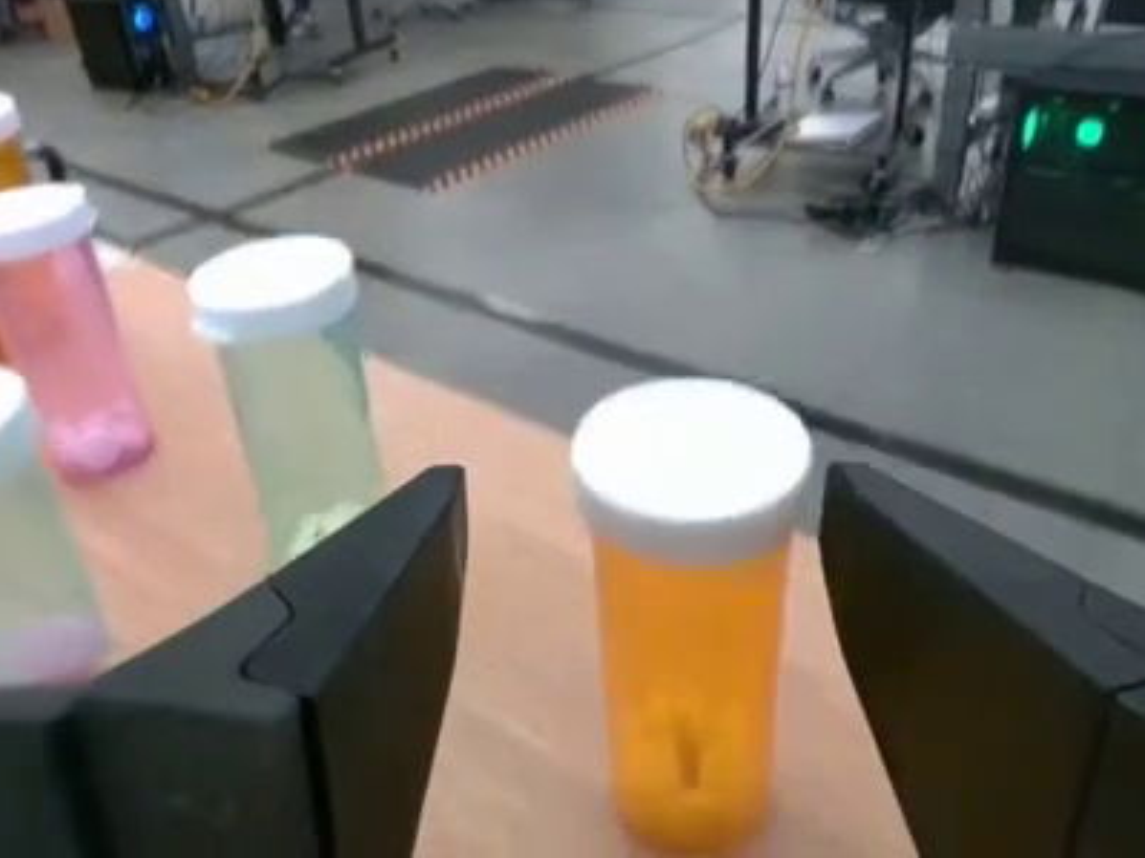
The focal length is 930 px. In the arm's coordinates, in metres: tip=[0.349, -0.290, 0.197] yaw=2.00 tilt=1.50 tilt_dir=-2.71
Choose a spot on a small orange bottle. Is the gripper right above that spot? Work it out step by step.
Small orange bottle: pixel (690, 606)
Going straight down, the gripper lands at: (649, 504)
Gap right in the image ≈ 0.004 m
Gap up in the image ≈ -0.008 m
Image right, in the arm's axes = (cos(yaw), sin(yaw)) = (cos(2.00), sin(2.00)) = (-0.416, 0.909)
Image up, in the arm's axes = (-sin(yaw), cos(yaw)) = (-0.909, -0.416)
Move = gap right × image right + gap up × image up = 0.004 × (-0.416, 0.909) + (-0.008) × (-0.909, -0.416) = (0.006, 0.007) m
Target = tip + move = (0.349, -0.290) + (0.006, 0.007) = (0.355, -0.283) m
Distance to move = √(0.006² + 0.007²) = 0.009 m
Lined up (within 0.02 m)? 0.009 < 0.02, so yes
